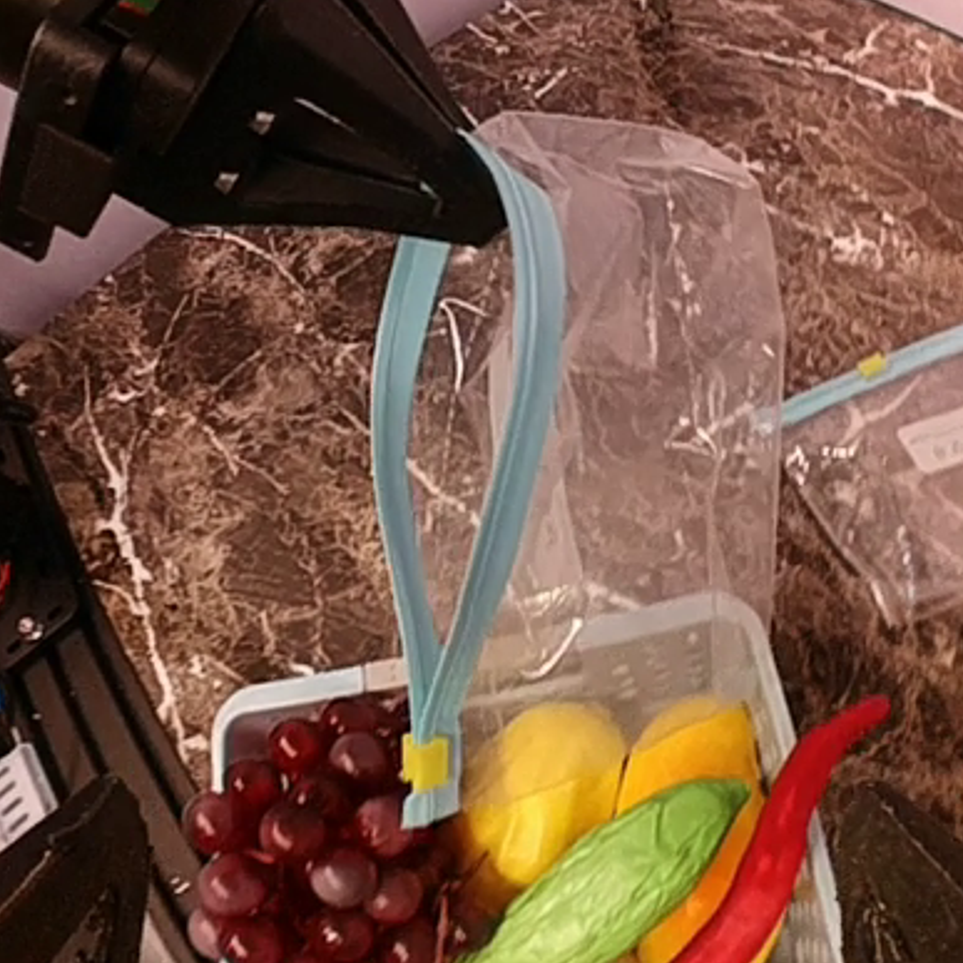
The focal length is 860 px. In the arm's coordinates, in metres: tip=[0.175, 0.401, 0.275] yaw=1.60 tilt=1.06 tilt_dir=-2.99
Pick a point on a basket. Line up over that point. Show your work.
Basket: at (702, 630)
Going straight down, the gripper lands at: (615, 888)
Offset right in the image ≈ 0.035 m
Offset up in the image ≈ 0.087 m
Image right, in the arm's axes = (cos(yaw), sin(yaw)) = (cos(1.60), sin(1.60)) = (-0.029, 1.000)
Image up, in the arm's axes = (-sin(yaw), cos(yaw)) = (-1.000, -0.029)
Move = offset right × image right + offset up × image up = 0.035 × (-0.029, 1.000) + 0.087 × (-1.000, -0.029) = (-0.088, 0.032) m
New position = tip + move = (0.175, 0.401) + (-0.088, 0.032) = (0.087, 0.433) m
Length of the move = √((-0.088)² + 0.032²) = 0.094 m
Lined up to begin with (within 0.02 m)? 0.094 ≥ 0.02, so no
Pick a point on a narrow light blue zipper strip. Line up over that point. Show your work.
Narrow light blue zipper strip: at (914, 357)
Going straight down, the gripper lands at: (615, 888)
Offset right in the image ≈ 0.169 m
Offset up in the image ≈ 0.242 m
Image right, in the arm's axes = (cos(yaw), sin(yaw)) = (cos(1.60), sin(1.60)) = (-0.029, 1.000)
Image up, in the arm's axes = (-sin(yaw), cos(yaw)) = (-1.000, -0.029)
Move = offset right × image right + offset up × image up = 0.169 × (-0.029, 1.000) + 0.242 × (-1.000, -0.029) = (-0.247, 0.162) m
New position = tip + move = (0.175, 0.401) + (-0.247, 0.162) = (-0.072, 0.563) m
Length of the move = √((-0.247)² + 0.162²) = 0.295 m
Lined up to begin with (within 0.02 m)? 0.295 ≥ 0.02, so no
